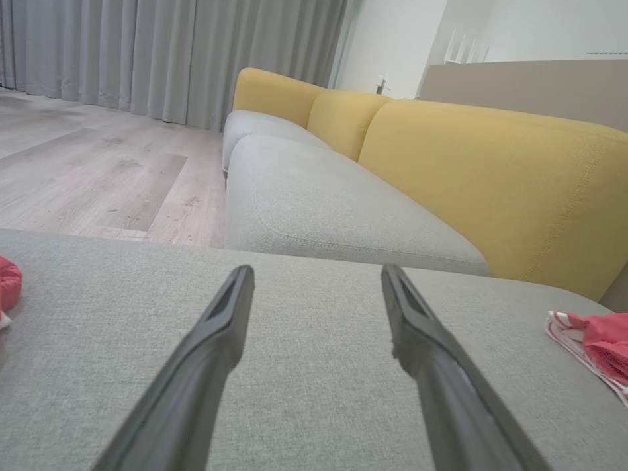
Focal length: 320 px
Q1. What's the spatial distance between the grey sofa seat at [321, 201] and pixel [264, 147] in metres? Format: JSON
A1. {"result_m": 0.58}

Q2. Can you tell if the grey sofa seat at [321, 201] is more than 0.5 meters away from the camera? Format: JSON
A2. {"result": true}

Q3. Pixel [566, 96] and pixel [212, 59]: which one is nearer to the camera? Format: JSON
A3. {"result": "pixel [566, 96]"}

Q4. camera-to-pixel [75, 20] minus camera-to-pixel [108, 323] in metres? Format: JSON
A4. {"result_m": 2.58}

Q5. whats closer to the camera pixel [264, 147] or pixel [371, 60]
Format: JSON
A5. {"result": "pixel [264, 147]"}

Q6. Need depth of pixel [391, 135] from the camera. Answer in metres. Format: JSON
A6. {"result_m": 1.39}

